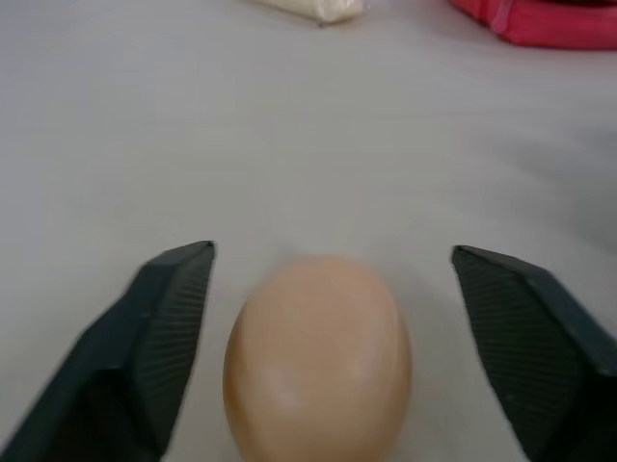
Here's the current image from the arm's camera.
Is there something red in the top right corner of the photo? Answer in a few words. Yes, there is.
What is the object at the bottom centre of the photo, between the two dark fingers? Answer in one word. Egg
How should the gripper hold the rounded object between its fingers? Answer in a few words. Gently, without squeezing hard.
What's the distance between the smooth tan egg at (319,362) and the spot at (290,252) in centimeters? Return JSON. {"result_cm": 5.7}
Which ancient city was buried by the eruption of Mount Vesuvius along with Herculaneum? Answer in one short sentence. Pompeii was buried by the eruption in AD 79.
How far away from the viewer does the spot at (312,262) sit in centimeters? Return JSON. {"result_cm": 8.9}
Can you estimate how far the spot at (364,280) is from the spot at (319,23) in centimeters? Return JSON. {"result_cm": 30.7}
